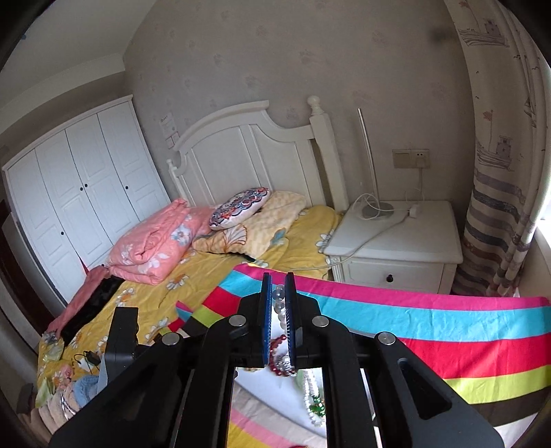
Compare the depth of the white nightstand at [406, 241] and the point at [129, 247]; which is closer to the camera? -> white nightstand at [406, 241]
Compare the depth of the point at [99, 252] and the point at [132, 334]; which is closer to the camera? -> point at [132, 334]
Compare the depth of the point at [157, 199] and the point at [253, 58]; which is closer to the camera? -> point at [253, 58]
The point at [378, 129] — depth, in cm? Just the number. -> 78.2
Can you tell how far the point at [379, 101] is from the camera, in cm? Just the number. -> 70.8
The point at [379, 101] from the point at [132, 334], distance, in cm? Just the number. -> 101.9
